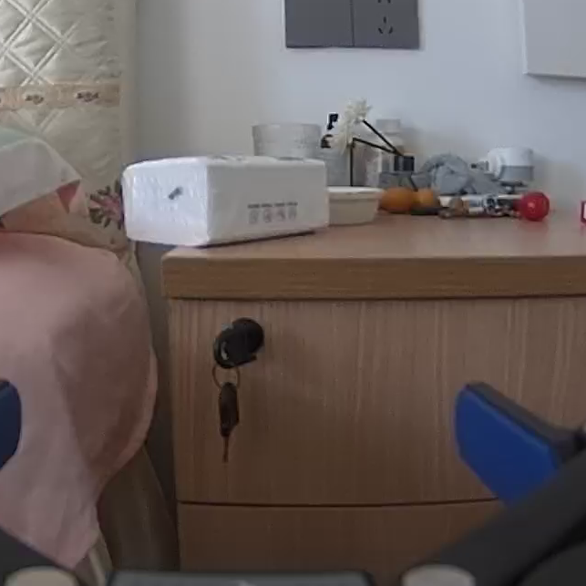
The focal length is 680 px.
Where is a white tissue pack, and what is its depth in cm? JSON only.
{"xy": [222, 197], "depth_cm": 44.2}
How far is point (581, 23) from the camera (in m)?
0.782
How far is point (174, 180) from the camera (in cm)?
45.1
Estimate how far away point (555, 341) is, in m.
0.394
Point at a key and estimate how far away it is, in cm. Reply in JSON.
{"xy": [228, 390], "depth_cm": 38.6}
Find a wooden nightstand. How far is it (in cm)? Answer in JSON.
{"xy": [344, 473], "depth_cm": 41.4}
